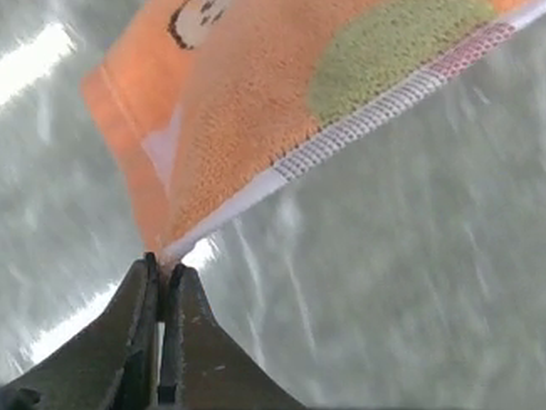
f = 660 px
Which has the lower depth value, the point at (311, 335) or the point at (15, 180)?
The point at (15, 180).
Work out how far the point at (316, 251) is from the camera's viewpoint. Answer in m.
0.359 meters.
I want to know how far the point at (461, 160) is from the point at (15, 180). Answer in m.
0.234 meters.
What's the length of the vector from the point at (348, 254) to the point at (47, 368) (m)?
0.289 meters.
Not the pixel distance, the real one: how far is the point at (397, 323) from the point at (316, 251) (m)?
0.066 meters.
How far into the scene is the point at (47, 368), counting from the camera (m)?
0.084 meters.
